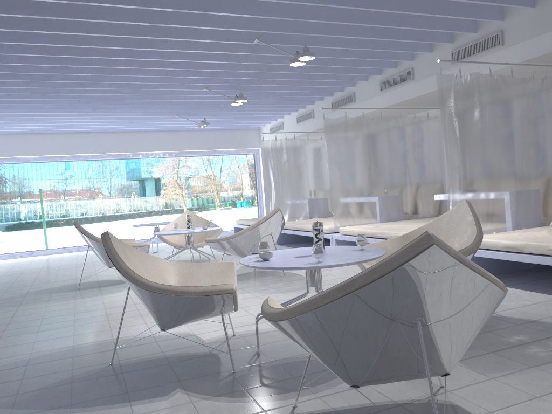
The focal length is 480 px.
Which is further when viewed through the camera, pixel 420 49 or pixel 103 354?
pixel 420 49

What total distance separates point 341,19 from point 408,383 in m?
3.45

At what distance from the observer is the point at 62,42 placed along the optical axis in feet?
14.9

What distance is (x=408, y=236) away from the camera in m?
3.58

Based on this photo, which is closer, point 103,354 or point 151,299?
point 151,299

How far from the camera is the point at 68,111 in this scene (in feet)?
25.5

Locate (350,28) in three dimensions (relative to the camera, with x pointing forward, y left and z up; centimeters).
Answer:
(493, -77, 184)

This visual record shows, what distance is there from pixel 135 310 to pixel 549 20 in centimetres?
451

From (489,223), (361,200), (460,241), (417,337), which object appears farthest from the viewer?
(361,200)

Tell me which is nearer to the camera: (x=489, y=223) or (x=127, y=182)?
(x=489, y=223)

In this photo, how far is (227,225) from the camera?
12.8m

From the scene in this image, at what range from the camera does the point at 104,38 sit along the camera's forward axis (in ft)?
15.3

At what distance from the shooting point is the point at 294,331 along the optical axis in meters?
1.61

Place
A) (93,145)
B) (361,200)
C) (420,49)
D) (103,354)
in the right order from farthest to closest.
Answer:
(93,145), (361,200), (420,49), (103,354)

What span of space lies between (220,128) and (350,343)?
9.74 m

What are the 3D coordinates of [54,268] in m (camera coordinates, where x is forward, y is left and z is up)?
(7.37, 3.41, -0.95)

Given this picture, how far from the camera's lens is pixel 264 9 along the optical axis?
419 centimetres

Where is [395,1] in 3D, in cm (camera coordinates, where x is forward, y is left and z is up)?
(430, -107, 185)

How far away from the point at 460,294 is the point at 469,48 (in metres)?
4.51

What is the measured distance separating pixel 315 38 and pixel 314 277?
3332mm

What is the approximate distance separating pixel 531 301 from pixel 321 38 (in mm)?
3355

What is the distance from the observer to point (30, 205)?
36.2 ft

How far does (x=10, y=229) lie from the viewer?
10.9m
